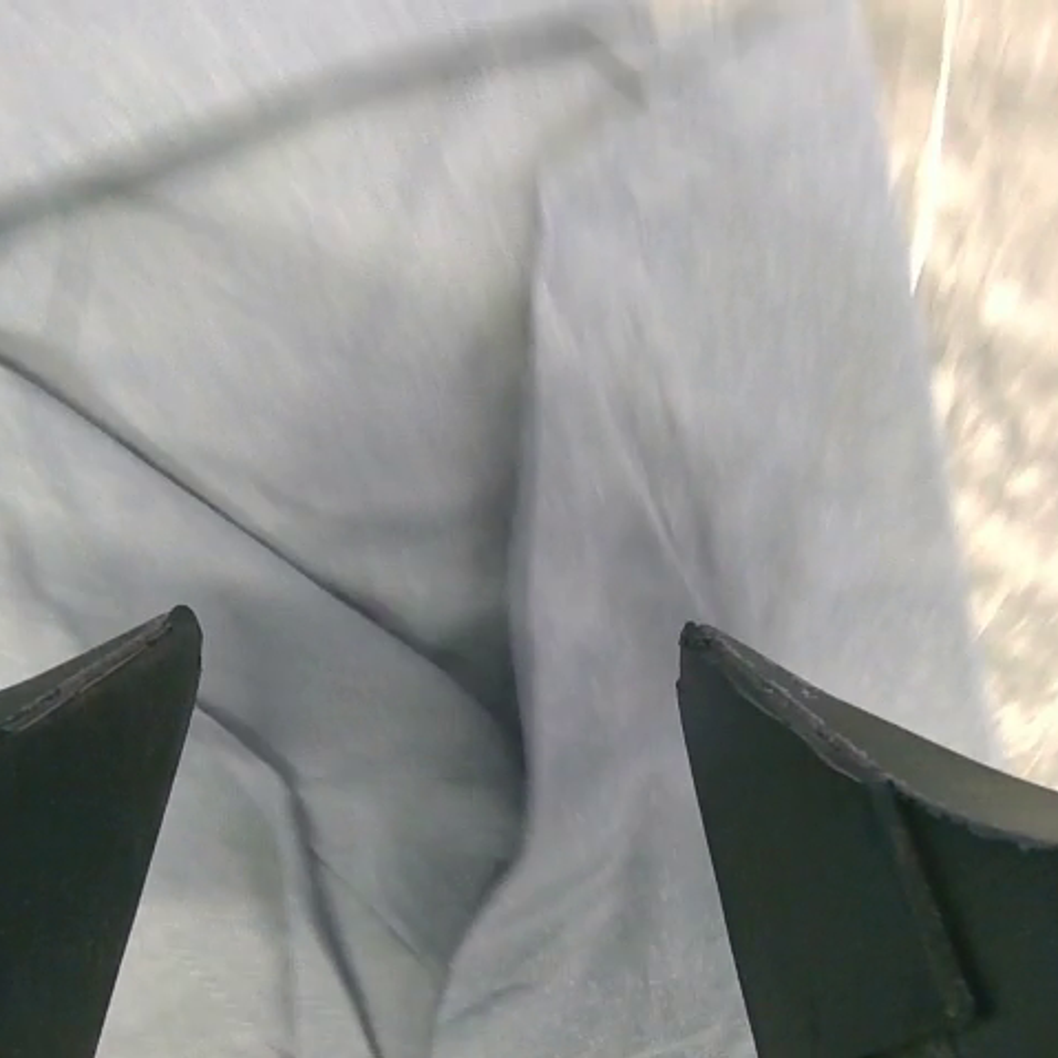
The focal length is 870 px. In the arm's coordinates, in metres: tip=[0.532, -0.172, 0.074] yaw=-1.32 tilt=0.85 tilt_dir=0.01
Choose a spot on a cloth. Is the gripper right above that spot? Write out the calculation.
Cloth: at (456, 343)
Going straight down, the gripper lands at: (386, 599)
Gap right in the image ≈ 0.015 m
Gap up in the image ≈ 0.058 m
Image right, in the arm's axes = (cos(yaw), sin(yaw)) = (cos(-1.32), sin(-1.32)) = (0.248, -0.969)
Image up, in the arm's axes = (-sin(yaw), cos(yaw)) = (0.969, 0.248)
Move = gap right × image right + gap up × image up = 0.015 × (0.248, -0.969) + 0.058 × (0.969, 0.248) = (0.060, 0.000) m
Goal = tip + move = (0.532, -0.172) + (0.060, 0.000) = (0.592, -0.172) m
Length of the move = √(0.060² + 0.000²) = 0.060 m
Lined up (within 0.02 m)? 0.060 ≥ 0.02, so no
